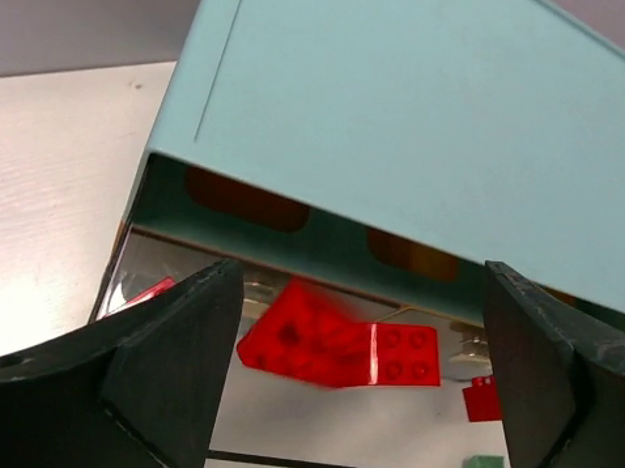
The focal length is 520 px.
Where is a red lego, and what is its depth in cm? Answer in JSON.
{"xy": [483, 395], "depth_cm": 29.2}
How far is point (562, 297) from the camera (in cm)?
28.8
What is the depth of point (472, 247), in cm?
24.8
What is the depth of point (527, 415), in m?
0.102
